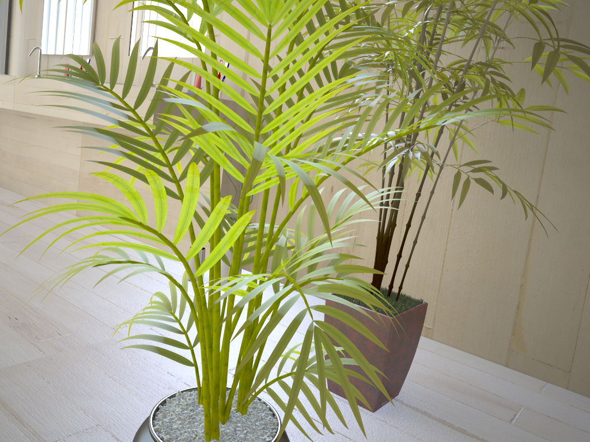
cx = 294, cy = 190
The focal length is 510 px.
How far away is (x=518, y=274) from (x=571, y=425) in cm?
46

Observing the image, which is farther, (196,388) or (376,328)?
(376,328)

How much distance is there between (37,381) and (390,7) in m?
1.20

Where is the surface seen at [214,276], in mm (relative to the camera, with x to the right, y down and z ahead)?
(-118, 126, 748)

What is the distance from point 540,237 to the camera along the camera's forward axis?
1611 mm

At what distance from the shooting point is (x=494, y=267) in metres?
1.70

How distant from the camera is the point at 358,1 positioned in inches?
49.6

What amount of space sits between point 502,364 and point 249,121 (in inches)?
56.7

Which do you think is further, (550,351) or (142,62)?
(142,62)

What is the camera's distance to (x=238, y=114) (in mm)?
2312

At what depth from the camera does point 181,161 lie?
2469 mm

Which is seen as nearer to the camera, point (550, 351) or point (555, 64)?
point (555, 64)

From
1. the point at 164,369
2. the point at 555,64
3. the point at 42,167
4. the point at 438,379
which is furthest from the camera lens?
the point at 42,167

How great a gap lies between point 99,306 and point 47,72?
2408 millimetres

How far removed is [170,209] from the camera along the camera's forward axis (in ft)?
8.29

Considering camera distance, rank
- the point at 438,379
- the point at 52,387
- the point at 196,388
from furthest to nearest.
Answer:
the point at 438,379
the point at 52,387
the point at 196,388

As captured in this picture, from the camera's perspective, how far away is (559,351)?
158 centimetres

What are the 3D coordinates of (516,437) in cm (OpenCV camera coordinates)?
(55, 61, 126)

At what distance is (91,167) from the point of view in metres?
2.96

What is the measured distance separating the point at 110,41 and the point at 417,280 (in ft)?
7.60

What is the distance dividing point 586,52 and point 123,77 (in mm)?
2525

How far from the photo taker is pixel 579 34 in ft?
5.04

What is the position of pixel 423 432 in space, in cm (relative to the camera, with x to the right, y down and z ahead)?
(31, 58, 123)
